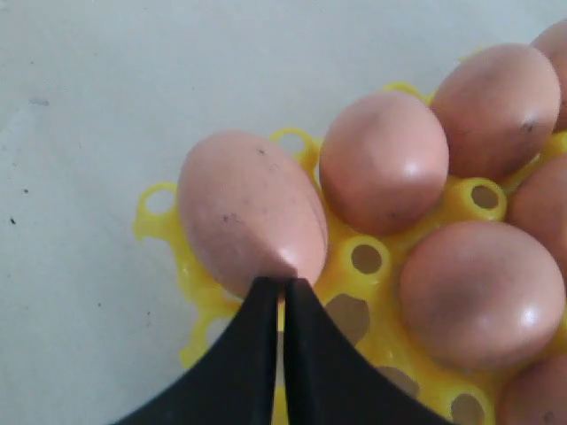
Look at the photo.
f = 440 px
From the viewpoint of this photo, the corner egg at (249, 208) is 4.7 in away.
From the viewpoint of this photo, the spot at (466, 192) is 5.8 in away.
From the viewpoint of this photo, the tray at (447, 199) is 5.9 in away.
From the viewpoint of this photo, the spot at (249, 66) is 9.3 in away.
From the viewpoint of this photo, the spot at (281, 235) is 4.7 in away.
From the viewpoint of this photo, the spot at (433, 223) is 5.9 in away.
